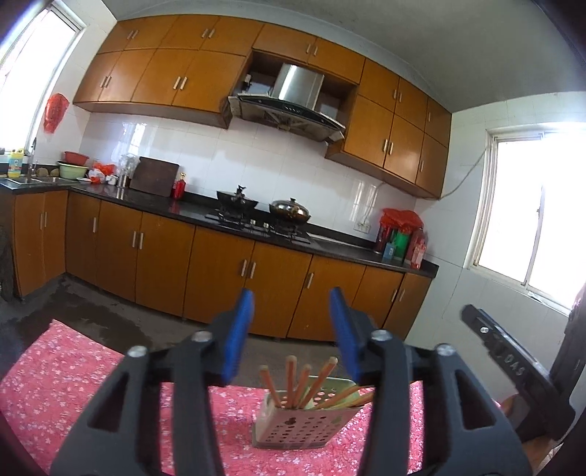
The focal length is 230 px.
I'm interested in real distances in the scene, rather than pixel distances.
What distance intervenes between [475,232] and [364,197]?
107.8cm

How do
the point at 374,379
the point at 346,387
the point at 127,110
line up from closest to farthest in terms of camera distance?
1. the point at 374,379
2. the point at 346,387
3. the point at 127,110

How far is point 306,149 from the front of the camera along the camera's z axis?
1.84 meters

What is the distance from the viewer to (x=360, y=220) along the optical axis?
6.741 feet

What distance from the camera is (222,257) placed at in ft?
4.32

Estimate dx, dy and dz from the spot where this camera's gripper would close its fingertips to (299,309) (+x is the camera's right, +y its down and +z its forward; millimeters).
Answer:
(55, 448, 1357)

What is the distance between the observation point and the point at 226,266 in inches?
52.38

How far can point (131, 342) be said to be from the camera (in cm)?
97.5

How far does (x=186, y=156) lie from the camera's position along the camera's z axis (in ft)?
5.44

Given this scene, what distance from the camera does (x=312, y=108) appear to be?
1.48m

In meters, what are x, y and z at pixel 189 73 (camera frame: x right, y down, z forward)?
(-0.748, -1.220, 1.192)

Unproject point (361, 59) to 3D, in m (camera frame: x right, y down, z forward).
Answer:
(0.587, -1.518, 1.384)

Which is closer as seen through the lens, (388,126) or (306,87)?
(306,87)

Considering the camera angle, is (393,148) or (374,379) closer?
(374,379)

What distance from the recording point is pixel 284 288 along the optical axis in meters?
1.43

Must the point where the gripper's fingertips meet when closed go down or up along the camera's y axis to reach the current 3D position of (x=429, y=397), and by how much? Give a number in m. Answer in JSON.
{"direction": "down", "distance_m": 0.028}

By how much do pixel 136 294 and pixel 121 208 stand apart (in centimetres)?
59.7

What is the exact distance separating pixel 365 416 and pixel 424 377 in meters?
0.43

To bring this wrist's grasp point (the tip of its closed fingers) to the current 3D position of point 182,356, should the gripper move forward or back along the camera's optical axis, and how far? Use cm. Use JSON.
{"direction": "back", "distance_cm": 6.0}

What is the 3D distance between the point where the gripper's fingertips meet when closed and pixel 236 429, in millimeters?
321

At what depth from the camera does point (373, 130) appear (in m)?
1.53

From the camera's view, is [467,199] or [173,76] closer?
[173,76]

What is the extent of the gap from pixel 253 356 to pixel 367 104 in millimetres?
2013

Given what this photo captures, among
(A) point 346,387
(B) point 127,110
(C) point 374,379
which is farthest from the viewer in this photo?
(B) point 127,110

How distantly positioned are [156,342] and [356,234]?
1.86 metres

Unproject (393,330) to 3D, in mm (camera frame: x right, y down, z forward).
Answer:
(880, 792, 1700)

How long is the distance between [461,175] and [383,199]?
2.728ft
